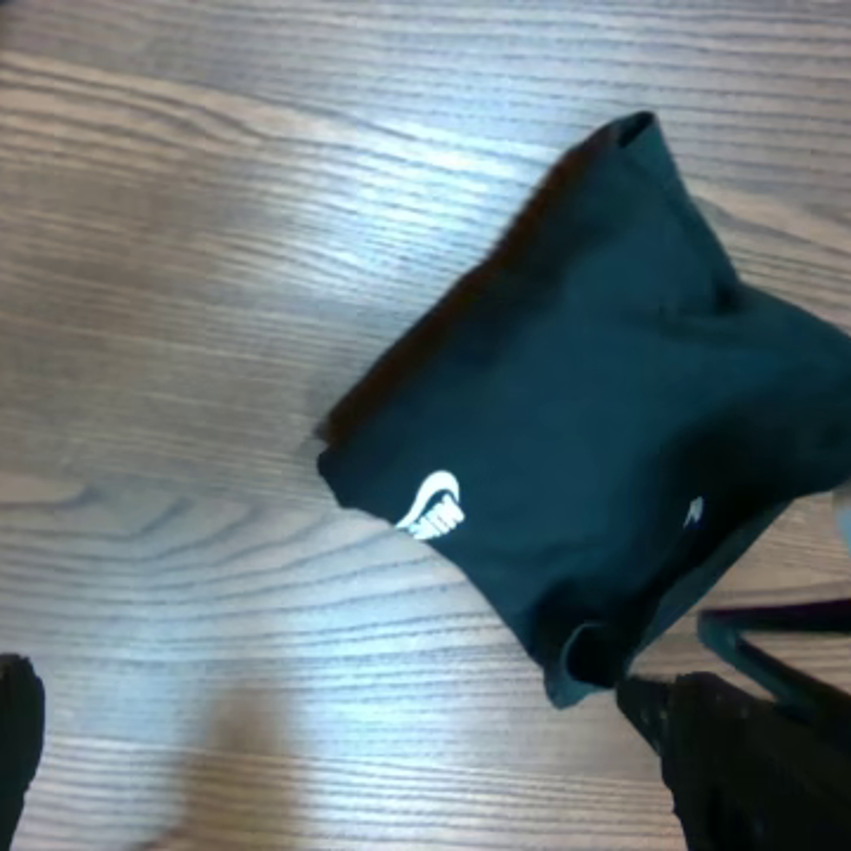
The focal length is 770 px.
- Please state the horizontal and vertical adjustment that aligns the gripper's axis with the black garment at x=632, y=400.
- 114 millimeters to the right, 59 millimeters down
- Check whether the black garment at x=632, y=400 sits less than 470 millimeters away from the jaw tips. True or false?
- true
